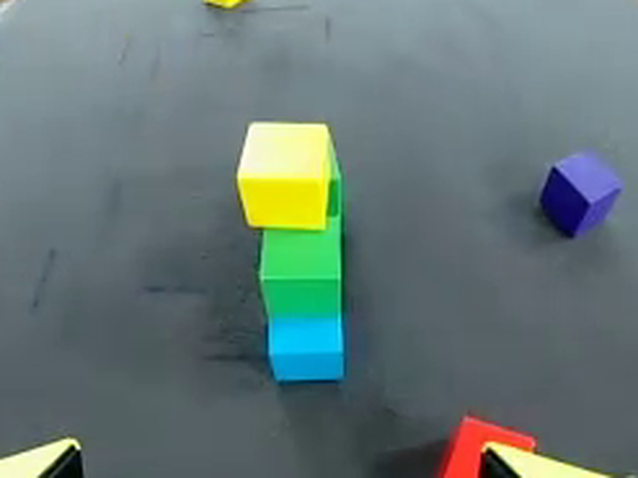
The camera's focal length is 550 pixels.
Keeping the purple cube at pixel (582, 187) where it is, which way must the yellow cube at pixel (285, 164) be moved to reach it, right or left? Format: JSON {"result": "right"}
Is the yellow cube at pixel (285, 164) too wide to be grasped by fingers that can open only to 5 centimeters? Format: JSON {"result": false}
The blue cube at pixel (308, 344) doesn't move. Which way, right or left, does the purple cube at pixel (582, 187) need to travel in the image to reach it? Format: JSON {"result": "left"}
